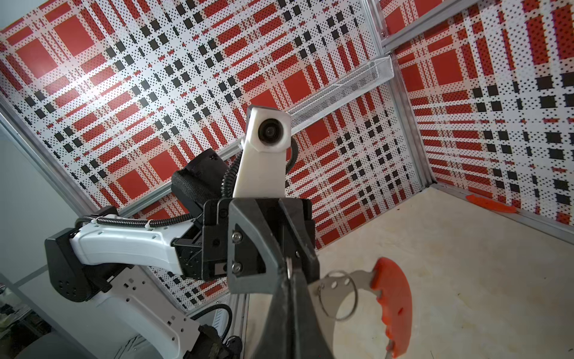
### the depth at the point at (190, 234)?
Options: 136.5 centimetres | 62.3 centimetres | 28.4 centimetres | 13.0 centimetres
28.4 centimetres

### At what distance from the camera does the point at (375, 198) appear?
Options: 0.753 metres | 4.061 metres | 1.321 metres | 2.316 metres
0.753 metres

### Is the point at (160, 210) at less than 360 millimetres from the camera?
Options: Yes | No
No

